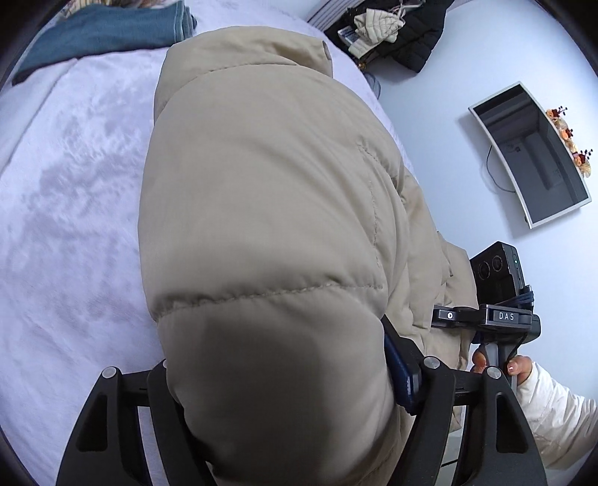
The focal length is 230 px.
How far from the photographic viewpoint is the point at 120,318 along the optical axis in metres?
0.142

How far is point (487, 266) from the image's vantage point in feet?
0.582

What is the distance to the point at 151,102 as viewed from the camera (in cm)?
21.8

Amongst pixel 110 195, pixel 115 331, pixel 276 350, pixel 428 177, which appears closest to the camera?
pixel 276 350

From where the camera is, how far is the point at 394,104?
4.510 feet

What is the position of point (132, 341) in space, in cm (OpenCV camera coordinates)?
(-13.8, 7.1, 14.4)

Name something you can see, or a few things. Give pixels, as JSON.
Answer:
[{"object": "folded beige puffer jacket", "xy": [261, 194]}, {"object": "screen", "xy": [530, 149]}, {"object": "lilac bed cover", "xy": [56, 232]}]

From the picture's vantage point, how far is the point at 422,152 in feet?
4.082

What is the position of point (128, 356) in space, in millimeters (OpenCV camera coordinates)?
(-141, 83, 136)

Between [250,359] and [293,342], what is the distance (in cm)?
1.1

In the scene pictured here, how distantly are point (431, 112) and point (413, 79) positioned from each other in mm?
358

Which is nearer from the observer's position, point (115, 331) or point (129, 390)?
point (129, 390)

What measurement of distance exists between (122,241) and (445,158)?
1.522 meters

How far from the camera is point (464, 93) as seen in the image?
909 mm

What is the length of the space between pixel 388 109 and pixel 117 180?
1.837 metres

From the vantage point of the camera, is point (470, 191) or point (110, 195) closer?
point (110, 195)

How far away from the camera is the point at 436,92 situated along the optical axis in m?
1.074

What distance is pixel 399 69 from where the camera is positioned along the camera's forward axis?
1.260m
